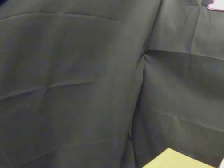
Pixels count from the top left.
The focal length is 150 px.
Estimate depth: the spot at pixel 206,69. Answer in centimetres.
The depth is 51.2cm.
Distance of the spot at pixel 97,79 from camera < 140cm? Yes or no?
yes
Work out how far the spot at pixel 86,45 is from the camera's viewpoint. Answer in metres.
Approximately 0.581m.
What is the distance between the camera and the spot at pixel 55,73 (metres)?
Close to 0.547m.
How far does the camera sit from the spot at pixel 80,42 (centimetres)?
The spot at pixel 80,42 sits about 56.7cm away.
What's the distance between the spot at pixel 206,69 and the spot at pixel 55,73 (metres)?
0.628m or so.
